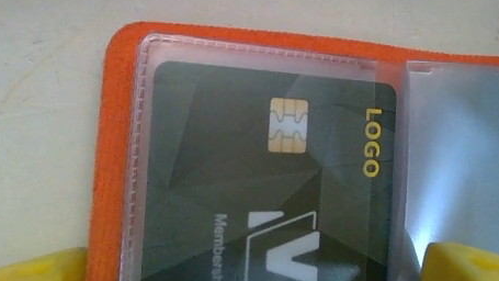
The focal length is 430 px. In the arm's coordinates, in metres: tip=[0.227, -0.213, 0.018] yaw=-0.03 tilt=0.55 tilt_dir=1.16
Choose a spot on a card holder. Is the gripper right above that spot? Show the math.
Card holder: pixel (108, 172)
Going straight down, the gripper lands at: (260, 266)
Offset right in the image ≈ -0.031 m
Offset up in the image ≈ 0.021 m
Image right, in the arm's axes = (cos(yaw), sin(yaw)) = (cos(-0.03), sin(-0.03)) = (1.000, -0.030)
Image up, in the arm's axes = (-sin(yaw), cos(yaw)) = (0.030, 1.000)
Move = offset right × image right + offset up × image up = -0.031 × (1.000, -0.030) + 0.021 × (0.030, 1.000) = (-0.030, 0.022) m
Target = tip + move = (0.227, -0.213) + (-0.030, 0.022) = (0.197, -0.191) m
Length of the move = √((-0.030)² + 0.022²) = 0.037 m
Lined up (within 0.02 m)? 0.037 ≥ 0.02, so no
